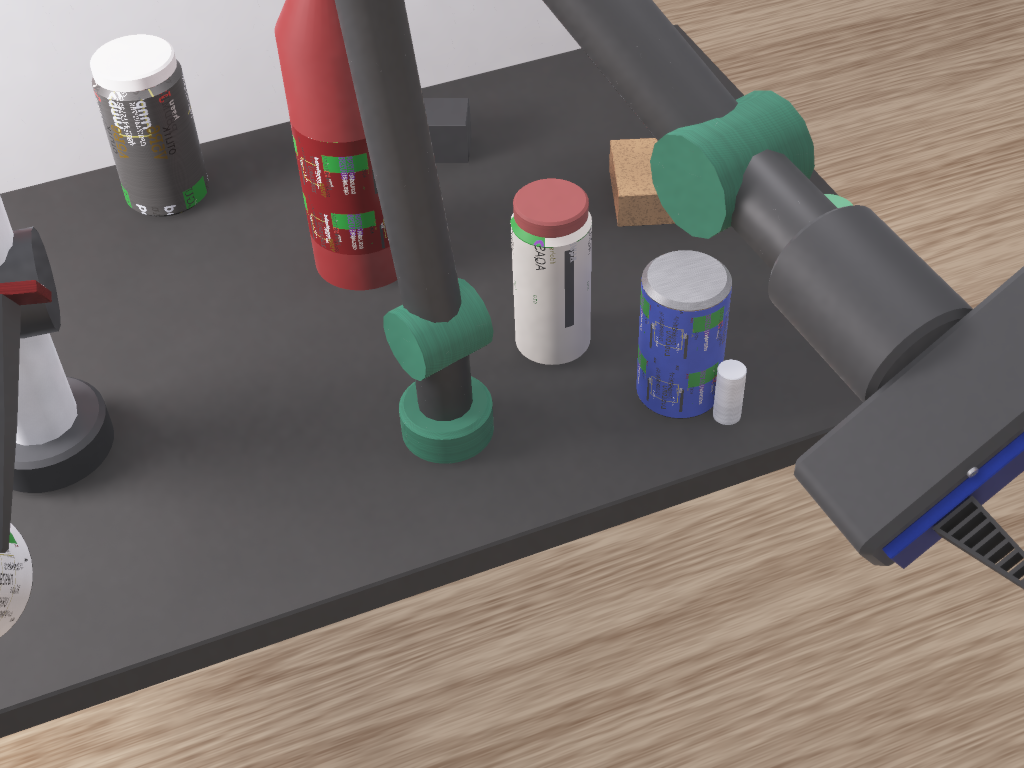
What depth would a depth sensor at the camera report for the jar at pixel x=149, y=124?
I'd say 1183 mm.

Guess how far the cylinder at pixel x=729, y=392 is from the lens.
The cylinder at pixel x=729, y=392 sits about 1029 mm away.

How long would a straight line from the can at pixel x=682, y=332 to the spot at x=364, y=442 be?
Close to 260 mm.

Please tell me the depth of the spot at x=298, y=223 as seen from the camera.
I'd estimate 1247 mm.

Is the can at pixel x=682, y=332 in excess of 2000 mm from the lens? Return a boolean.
False

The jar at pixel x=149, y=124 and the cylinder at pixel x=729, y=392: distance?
It comes to 554 mm.

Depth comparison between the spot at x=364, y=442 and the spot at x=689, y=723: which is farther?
I think the spot at x=689, y=723.

